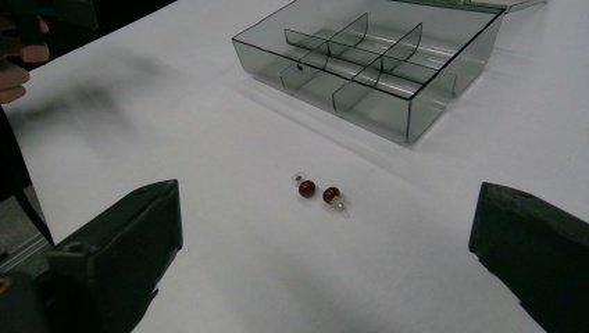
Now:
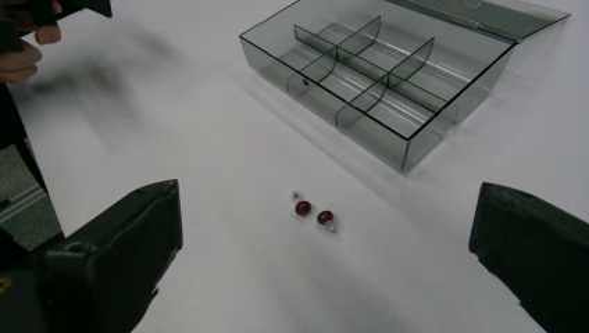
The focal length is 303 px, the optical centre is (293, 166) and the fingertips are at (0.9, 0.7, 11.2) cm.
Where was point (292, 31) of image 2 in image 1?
[283, 36]
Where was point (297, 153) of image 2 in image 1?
[297, 141]
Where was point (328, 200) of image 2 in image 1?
[332, 179]
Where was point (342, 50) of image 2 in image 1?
[334, 44]
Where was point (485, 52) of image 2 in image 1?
[473, 26]
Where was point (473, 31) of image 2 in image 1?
[458, 9]
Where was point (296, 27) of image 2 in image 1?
[287, 31]
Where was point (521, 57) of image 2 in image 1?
[510, 34]
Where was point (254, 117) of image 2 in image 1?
[252, 115]
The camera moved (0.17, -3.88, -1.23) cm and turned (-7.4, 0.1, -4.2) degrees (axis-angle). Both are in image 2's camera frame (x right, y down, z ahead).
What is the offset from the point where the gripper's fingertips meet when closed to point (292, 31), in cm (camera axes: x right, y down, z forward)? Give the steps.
Same point in image 1: (283, 36)
Lens distortion: small
Corrected for the turn = (283, 36) rotated by (7.4, -0.1, 4.2) degrees = (293, -14)
Parallax in y = -14 − 31 = -45 px
Pixels from centre = -14 − 166 = -180 px
Depth = (focal length × move down − pixels from centre × move ahead) ÷ parallax = (303 × (-3.88) − (-180) × (-1.23)) ÷ (-45) = (-1175.64 − 221.4) ÷ (-45) = -1397.04 ÷ (-45) = 31.0 cm
Right of the camera ≈ -0.2 cm
Down from the camera ≈ -14.0 cm
From the fingertips = (right, down, depth) − fingertips = (-0.2, -14.0, 31.0) − (0.9, 0.7, 11.2) = (-1.1, -14.7, 19.8) cm
Between the fingers? no
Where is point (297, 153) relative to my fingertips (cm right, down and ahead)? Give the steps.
Same point in image 1: (297, 141)
Lens distortion: small
Corrected for the turn = (297, 141) rotated by (7.4, -0.1, 4.2) degrees = (300, 101)
Parallax in y = 101 − 153 = -52 px
Pixels from centre = 101 − 166 = -65 px
Depth = (focal length × move down − pixels from centre × move ahead) ÷ parallax = (303 × (-3.88) − (-65) × (-1.23)) ÷ (-52) = (-1175.64 − 79.95) ÷ (-52) = -1255.59 ÷ (-52) = 24.1 cm
Right of the camera = (x − centre x) × depth ÷ focal length = (297 − 293) × 24.1 ÷ 303 = 0.3 cm
Down from the camera = (y − centre y) × depth ÷ focal length = (153 − 166) × 24.1 ÷ 303 = -1.0 cm
From the fingertips = (right, down, depth) − fingertips = (0.3, -1.0, 24.1) − (0.9, 0.7, 11.2) = (-0.6, -1.7, 12.9) cm
Between the fingers? no
